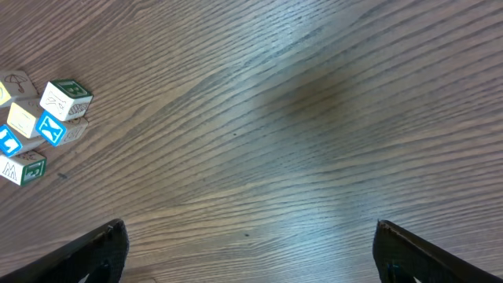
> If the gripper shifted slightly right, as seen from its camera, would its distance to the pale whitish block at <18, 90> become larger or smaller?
larger
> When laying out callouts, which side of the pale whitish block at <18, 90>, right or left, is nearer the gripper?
right
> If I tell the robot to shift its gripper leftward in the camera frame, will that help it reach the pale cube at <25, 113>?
yes
